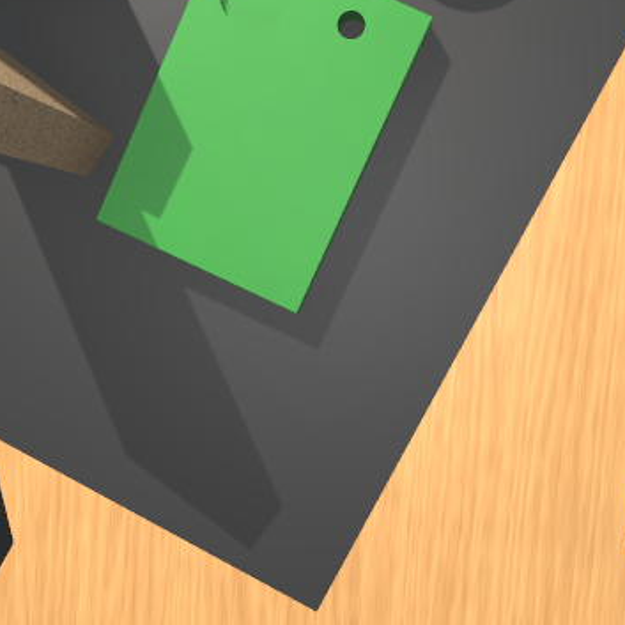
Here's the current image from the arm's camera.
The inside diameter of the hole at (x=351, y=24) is 16 millimetres.
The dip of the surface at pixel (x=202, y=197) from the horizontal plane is 0 degrees.
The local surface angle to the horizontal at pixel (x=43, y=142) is 90 degrees.
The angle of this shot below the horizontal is 83 degrees.
